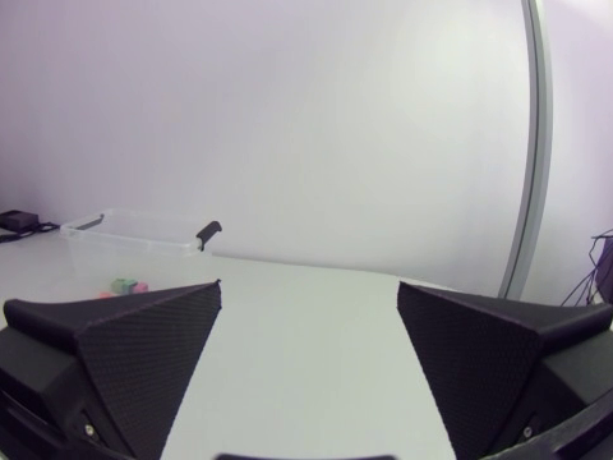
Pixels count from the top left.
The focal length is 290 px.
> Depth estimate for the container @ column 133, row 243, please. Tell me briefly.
The depth of the container @ column 133, row 243 is 37.9 centimeters.
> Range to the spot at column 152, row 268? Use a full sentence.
The camera sees the spot at column 152, row 268 at a depth of 40.2 centimeters.
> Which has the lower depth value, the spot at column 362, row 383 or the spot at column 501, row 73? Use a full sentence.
Between the spot at column 362, row 383 and the spot at column 501, row 73, the one that comes first in depth is the spot at column 362, row 383.
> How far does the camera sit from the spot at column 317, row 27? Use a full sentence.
From the viewpoint of this photo, the spot at column 317, row 27 is 67.1 centimeters away.
